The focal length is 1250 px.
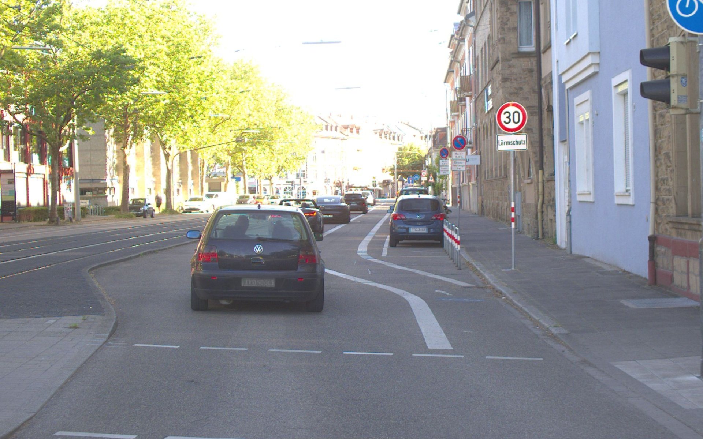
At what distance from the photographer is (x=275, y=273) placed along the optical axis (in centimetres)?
1517

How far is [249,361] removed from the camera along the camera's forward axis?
1165 centimetres

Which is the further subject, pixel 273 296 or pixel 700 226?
pixel 700 226

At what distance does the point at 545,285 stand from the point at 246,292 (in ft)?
23.3

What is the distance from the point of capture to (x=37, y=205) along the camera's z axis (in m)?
78.4

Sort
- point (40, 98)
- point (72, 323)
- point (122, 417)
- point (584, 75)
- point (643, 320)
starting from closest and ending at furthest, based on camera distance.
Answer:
1. point (122, 417)
2. point (72, 323)
3. point (643, 320)
4. point (584, 75)
5. point (40, 98)

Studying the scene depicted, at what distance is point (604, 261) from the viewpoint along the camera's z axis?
2515 centimetres

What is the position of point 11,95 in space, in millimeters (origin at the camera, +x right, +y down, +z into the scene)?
(-17330, -6112, 64341)

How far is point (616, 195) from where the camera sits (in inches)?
948

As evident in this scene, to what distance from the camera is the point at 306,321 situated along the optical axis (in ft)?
49.9

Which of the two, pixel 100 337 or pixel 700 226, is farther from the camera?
pixel 700 226

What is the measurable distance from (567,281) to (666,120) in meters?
3.41

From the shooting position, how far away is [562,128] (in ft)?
116

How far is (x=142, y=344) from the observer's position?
12.7 meters

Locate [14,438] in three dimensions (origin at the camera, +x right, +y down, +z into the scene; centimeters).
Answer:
(-210, 139, 786)

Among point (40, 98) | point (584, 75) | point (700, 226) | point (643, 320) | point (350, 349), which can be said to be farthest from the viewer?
point (40, 98)

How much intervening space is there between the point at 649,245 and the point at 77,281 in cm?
943

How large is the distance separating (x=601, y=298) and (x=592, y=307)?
1.10 m

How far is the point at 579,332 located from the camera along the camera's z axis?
1416 centimetres

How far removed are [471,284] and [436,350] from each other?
957 cm

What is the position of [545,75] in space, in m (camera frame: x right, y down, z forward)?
(5.70, -4.01, 36.36)

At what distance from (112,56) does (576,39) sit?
4158 centimetres

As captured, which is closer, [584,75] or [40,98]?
[584,75]
